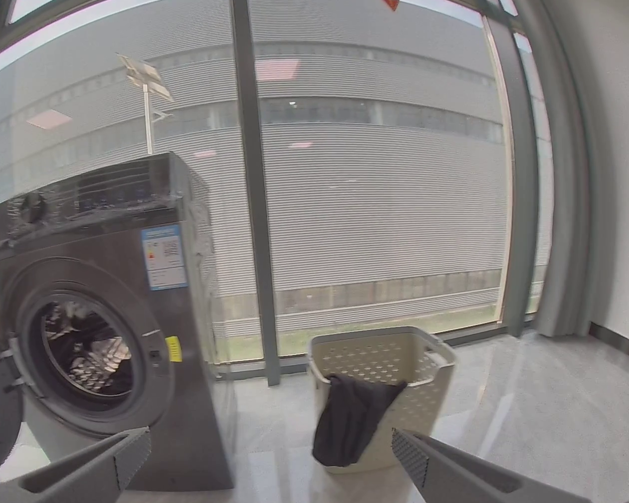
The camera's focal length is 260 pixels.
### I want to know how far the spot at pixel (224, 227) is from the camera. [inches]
Relative to the camera, the spot at pixel (224, 227) sits at a depth of 39.7 inches.

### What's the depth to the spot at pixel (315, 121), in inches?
The distance between the lens and the spot at pixel (315, 121) is 41.2 inches.

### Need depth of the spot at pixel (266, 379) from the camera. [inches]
The spot at pixel (266, 379) has a depth from the camera of 42.0 inches.

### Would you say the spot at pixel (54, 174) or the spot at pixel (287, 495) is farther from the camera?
Between the spot at pixel (54, 174) and the spot at pixel (287, 495), the more distant from the lens is the spot at pixel (54, 174).

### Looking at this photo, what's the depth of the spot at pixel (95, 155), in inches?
From where the picture was taken, the spot at pixel (95, 155) is about 32.5 inches away.

